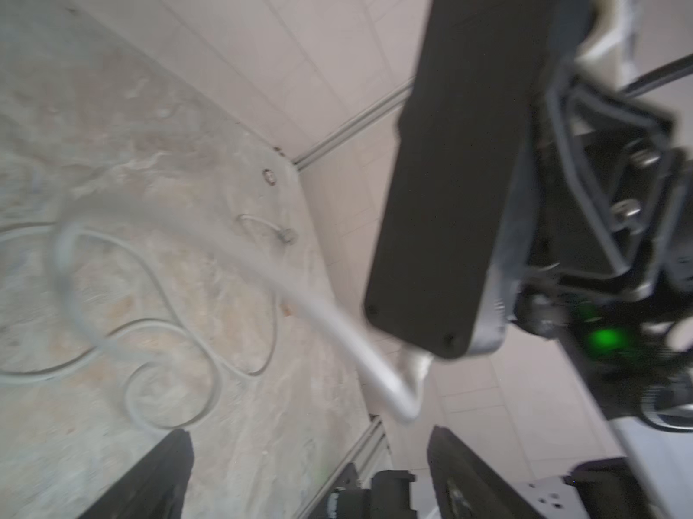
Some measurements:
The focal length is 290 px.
Question: Is point (289, 73) further away from the camera than point (279, 375)? Reply YES or NO.
Answer: YES.

Question: How far is point (216, 218) away from point (279, 375)? Round it. Spell it out.
Answer: Twenty-seven centimetres.

Question: Work out whether point (251, 485) or point (10, 273) is the more distant one.
Answer: Point (251, 485).

Question: Determine whether point (216, 218) is positioned farther from the camera than point (363, 29). Reply YES or NO.
Answer: NO.

